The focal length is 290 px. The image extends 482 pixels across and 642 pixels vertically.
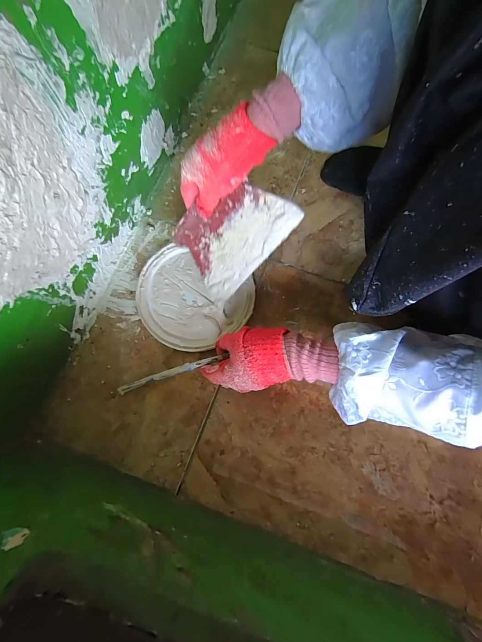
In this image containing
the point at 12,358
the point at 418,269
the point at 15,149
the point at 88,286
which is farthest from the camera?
the point at 88,286

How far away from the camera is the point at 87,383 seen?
0.43 meters

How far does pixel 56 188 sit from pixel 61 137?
2.04 inches

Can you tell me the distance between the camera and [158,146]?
469 mm

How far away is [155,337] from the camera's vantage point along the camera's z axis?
1.443ft

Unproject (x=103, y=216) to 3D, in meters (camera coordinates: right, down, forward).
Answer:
(-0.192, -0.147, 0.411)

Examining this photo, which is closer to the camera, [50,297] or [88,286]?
[50,297]

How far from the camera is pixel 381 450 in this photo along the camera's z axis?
0.42 m

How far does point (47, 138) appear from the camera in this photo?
0.29m

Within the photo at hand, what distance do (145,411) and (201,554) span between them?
7.39 inches

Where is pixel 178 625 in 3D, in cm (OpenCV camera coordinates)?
(-4.8, 23.5, 23.3)

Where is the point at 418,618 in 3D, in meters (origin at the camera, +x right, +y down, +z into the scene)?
(0.213, 0.356, 0.354)

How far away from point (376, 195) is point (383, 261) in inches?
2.39

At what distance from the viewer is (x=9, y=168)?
267mm

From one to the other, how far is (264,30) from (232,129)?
44.3 cm

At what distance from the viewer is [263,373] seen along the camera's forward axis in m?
0.35

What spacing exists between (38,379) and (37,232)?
20.3 centimetres

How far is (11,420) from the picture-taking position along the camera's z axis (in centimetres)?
38.6

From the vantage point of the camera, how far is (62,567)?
0.24 metres

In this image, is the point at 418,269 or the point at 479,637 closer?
the point at 418,269

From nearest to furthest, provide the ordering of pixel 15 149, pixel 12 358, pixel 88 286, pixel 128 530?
1. pixel 15 149
2. pixel 128 530
3. pixel 12 358
4. pixel 88 286

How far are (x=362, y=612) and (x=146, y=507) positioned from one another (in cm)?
27.0

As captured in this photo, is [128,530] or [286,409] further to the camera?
[286,409]
